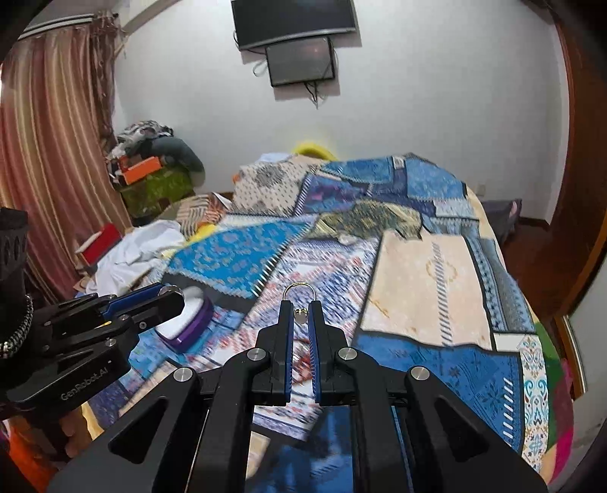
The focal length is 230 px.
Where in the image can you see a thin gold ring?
(299,293)

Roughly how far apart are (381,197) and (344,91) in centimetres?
96.2

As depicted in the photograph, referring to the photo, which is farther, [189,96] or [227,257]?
[189,96]

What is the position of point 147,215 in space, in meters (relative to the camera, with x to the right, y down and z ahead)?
(-1.125, -0.271, 1.508)

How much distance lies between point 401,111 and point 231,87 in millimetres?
1121

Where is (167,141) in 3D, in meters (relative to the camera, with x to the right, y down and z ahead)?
(-0.916, -0.780, 1.360)

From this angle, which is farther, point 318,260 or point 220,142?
point 220,142

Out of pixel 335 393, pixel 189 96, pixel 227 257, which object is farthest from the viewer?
pixel 189 96

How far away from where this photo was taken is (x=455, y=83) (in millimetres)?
897

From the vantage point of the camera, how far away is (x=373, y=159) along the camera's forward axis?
0.817 metres

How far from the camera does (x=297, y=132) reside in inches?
55.09

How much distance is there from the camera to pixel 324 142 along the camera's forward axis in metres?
1.400

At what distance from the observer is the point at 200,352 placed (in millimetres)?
270

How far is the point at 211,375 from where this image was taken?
7.0 centimetres

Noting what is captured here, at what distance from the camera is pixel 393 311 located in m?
0.241

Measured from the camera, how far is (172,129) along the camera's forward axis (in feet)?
4.994

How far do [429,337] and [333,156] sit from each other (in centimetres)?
142.9

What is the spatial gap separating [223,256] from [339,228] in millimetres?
242
